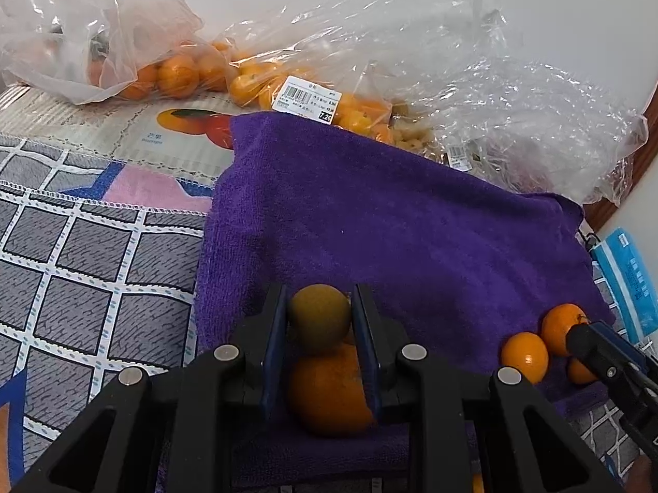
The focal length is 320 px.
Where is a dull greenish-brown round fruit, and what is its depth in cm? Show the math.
Pixel: (319, 318)
Endpoints: (294, 329), (350, 305)
Size in the image = √((350 − 294)² + (329 − 305)²) = 61 px
True size ≈ 2.2 cm
Distance = focal length × true size / size in the image = 320 × 2.2 / 61 = 11.5 cm
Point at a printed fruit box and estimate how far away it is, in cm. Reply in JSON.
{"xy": [159, 142], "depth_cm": 20.6}
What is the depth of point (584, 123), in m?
0.217
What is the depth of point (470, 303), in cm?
19.6
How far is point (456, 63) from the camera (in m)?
0.282
